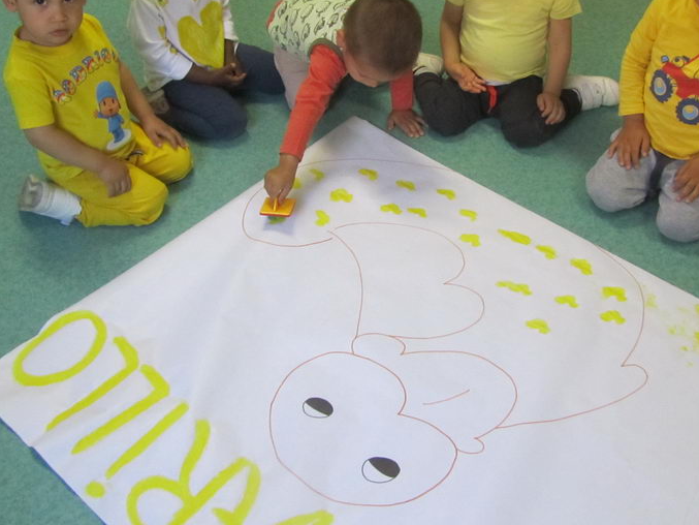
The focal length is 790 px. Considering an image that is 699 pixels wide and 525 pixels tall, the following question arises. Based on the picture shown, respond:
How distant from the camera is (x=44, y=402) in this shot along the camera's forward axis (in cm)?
108

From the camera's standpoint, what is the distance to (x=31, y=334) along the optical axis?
119cm

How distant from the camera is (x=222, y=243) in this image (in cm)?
127

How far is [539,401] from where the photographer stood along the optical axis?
107 cm

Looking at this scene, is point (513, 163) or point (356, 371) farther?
point (513, 163)

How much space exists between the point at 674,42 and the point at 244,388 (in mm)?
855

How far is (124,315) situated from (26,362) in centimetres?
14

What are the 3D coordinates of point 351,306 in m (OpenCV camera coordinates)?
(0.00, 0.06, 1.18)

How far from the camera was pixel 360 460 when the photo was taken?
1.02 m

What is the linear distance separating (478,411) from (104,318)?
55 cm

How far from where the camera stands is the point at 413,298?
3.93ft

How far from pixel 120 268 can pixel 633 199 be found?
864 mm

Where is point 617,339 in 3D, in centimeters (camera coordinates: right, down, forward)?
(39, 11, 114)

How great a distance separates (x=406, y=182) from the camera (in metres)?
1.39

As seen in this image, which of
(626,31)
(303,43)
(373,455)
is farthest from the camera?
(626,31)

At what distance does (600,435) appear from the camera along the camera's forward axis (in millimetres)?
1038

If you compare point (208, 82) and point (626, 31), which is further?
point (626, 31)

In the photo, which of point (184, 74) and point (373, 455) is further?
point (184, 74)

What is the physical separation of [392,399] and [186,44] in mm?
810

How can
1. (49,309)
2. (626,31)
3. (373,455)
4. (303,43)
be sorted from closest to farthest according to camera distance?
1. (373,455)
2. (49,309)
3. (303,43)
4. (626,31)

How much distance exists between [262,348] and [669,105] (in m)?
0.77

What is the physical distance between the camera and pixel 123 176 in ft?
4.21

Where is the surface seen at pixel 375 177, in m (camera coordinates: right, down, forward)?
(0.05, -0.15, 1.40)
